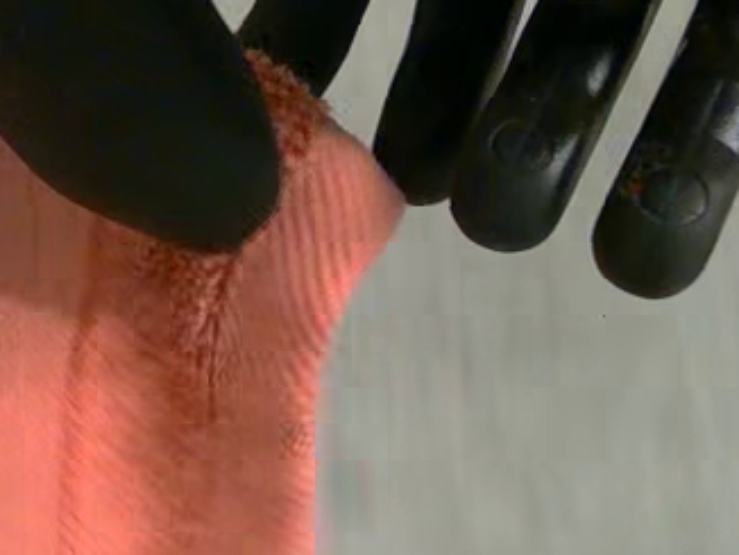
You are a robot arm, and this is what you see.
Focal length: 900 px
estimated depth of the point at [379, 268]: 25.4 inches
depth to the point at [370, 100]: 26.4 inches
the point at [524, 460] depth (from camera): 23.1 inches
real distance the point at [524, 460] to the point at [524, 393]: 1.8 inches
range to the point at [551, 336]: 23.5 inches
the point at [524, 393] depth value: 23.4 inches
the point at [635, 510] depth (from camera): 22.1 inches
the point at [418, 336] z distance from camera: 24.6 inches
